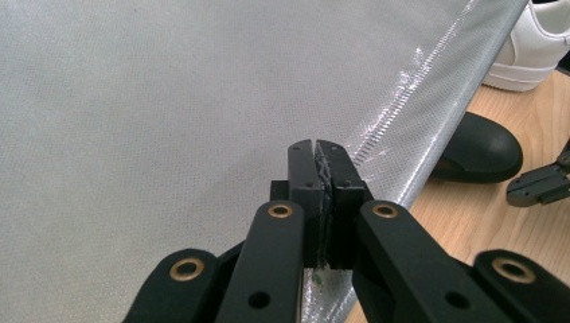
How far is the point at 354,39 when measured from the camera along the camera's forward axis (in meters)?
0.17

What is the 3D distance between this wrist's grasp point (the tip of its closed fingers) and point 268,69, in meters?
0.08

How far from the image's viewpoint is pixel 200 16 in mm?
179

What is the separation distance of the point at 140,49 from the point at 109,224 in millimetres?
108

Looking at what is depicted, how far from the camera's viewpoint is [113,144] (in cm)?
14.9

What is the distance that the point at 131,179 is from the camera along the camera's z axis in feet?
0.45

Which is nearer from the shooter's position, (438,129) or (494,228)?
(438,129)

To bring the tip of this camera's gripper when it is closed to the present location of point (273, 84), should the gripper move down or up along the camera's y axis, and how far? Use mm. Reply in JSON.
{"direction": "up", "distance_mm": 45}

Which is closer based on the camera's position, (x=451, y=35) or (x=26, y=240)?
(x=26, y=240)

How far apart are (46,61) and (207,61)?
9.3 cm

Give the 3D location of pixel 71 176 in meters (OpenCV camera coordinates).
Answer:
(-0.104, 0.007, 0.141)

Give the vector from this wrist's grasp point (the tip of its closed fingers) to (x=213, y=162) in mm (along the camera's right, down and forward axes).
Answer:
(-44, -2, 25)

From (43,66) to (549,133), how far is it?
0.52 m

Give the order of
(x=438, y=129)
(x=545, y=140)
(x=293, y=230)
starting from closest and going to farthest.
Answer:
(x=293, y=230), (x=438, y=129), (x=545, y=140)

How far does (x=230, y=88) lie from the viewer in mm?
163

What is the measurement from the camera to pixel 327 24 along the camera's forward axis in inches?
6.72

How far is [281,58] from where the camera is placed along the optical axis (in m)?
0.17

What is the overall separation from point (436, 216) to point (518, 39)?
0.744 feet

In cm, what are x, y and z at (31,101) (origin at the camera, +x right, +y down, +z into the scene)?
(-13.8, -3.3, 15.7)

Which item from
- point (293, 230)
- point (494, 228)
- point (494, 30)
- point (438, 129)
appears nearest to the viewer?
point (293, 230)

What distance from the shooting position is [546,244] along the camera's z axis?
11.95 inches

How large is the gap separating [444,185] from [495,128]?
81 mm

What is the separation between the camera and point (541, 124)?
37.8 cm

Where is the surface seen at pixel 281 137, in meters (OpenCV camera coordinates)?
(-0.002, -0.012, 0.148)

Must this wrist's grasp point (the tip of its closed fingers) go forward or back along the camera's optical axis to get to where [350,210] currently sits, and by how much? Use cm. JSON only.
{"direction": "back", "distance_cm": 3.1}

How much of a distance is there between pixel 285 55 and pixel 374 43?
0.166 ft

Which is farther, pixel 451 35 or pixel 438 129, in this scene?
pixel 451 35
